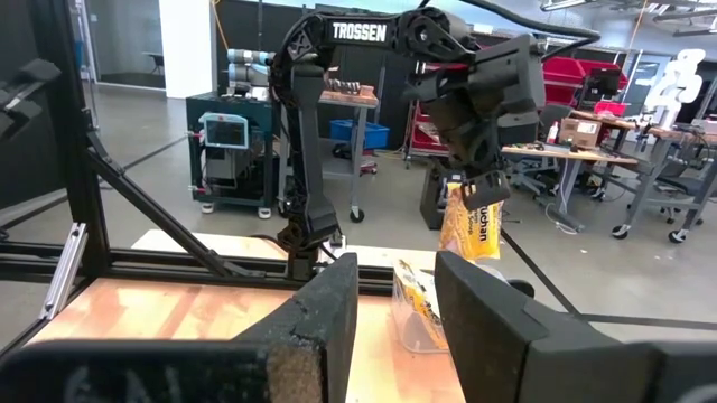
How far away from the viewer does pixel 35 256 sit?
66.2cm

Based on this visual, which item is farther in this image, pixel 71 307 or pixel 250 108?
pixel 250 108

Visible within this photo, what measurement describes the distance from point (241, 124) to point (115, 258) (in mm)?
1972

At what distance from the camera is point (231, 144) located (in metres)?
2.555

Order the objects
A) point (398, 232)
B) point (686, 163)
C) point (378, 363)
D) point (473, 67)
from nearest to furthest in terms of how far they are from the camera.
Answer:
1. point (473, 67)
2. point (378, 363)
3. point (398, 232)
4. point (686, 163)

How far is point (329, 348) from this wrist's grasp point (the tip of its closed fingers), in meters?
0.051

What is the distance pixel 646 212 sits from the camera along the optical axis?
12.783 ft

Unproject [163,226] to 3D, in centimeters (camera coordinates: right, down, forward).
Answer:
(-33.1, 3.8, 60.4)

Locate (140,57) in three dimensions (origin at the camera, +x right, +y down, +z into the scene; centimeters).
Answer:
(-329.0, -219.4, 536.7)

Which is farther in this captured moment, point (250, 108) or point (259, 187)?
point (259, 187)

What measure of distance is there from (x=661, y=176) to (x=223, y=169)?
4.105 m

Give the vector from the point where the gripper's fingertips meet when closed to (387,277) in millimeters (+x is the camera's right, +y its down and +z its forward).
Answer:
(44, 130, 622)

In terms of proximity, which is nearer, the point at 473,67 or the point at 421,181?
the point at 473,67

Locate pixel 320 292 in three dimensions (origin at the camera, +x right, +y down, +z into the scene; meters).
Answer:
(-0.008, 0.019, 0.076)

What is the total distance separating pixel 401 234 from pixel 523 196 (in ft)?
6.368

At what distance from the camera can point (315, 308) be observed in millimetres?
69

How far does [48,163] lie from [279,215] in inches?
67.96

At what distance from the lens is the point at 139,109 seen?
5.277 m

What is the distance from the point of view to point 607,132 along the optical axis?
3456mm

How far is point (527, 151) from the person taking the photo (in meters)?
2.970

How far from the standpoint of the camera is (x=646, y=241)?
3.220 m

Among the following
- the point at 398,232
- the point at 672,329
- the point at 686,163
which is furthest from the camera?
the point at 686,163

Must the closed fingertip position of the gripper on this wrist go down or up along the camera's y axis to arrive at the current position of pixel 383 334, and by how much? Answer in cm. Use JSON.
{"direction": "down", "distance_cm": 19.4}

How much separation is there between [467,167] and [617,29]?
5.718 m

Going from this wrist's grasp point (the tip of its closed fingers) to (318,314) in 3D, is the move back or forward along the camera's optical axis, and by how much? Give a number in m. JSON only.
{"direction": "back", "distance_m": 0.043}

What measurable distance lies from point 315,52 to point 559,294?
2340mm

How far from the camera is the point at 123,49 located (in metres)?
5.321
